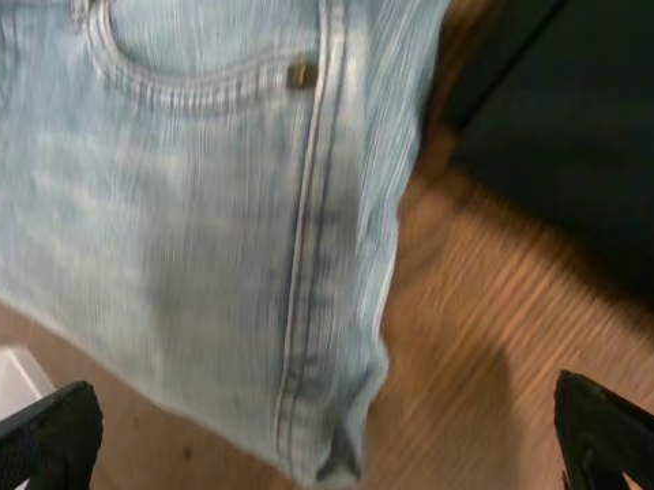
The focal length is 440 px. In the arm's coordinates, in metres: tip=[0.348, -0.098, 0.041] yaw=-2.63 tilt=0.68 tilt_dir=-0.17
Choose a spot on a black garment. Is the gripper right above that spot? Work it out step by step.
Black garment: pixel (600, 110)
Where the gripper would land: (382, 360)
Gap right in the picture ≈ 0.052 m
Gap up in the picture ≈ 0.060 m
Picture right, in the arm's axes = (cos(yaw), sin(yaw)) = (cos(-2.63), sin(-2.63)) = (-0.872, -0.490)
Picture up, in the arm's axes = (-sin(yaw), cos(yaw)) = (0.490, -0.872)
Move = gap right × picture right + gap up × picture up = 0.052 × (-0.872, -0.490) + 0.060 × (0.490, -0.872) = (-0.016, -0.078) m
Goal = tip + move = (0.348, -0.098) + (-0.016, -0.078) = (0.332, -0.176) m
Distance to move = √((-0.016)² + (-0.078)²) = 0.080 m
Lined up (within 0.02 m)? 0.080 ≥ 0.02, so no
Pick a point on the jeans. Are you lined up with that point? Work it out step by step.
Jeans: pixel (169, 140)
Where the gripper would land: (382, 360)
Gap right in the picture ≈ -0.068 m
Gap up in the picture ≈ 0.068 m
Picture right, in the arm's axes = (cos(yaw), sin(yaw)) = (cos(-2.63), sin(-2.63)) = (-0.872, -0.490)
Picture up, in the arm's axes = (-sin(yaw), cos(yaw)) = (0.490, -0.872)
Move = gap right × picture right + gap up × picture up = -0.068 × (-0.872, -0.490) + 0.068 × (0.490, -0.872) = (0.093, -0.026) m
Goal = tip + move = (0.348, -0.098) + (0.093, -0.026) = (0.441, -0.124) m
Distance to move = √(0.093² + (-0.026)²) = 0.097 m
Lined up (within 0.02 m)? 0.097 ≥ 0.02, so no
